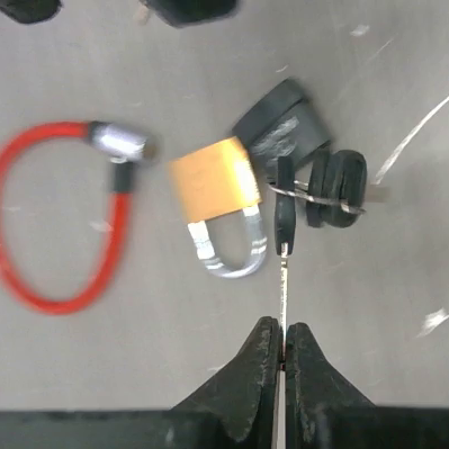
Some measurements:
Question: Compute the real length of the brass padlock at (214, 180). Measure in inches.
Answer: 3.9 inches

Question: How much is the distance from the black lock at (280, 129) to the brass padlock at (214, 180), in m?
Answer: 0.069 meters

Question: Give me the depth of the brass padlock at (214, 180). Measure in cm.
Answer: 35.4 centimeters

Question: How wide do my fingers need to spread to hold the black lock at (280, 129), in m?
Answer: 0.051 meters

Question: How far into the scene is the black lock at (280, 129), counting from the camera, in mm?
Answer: 311 millimeters

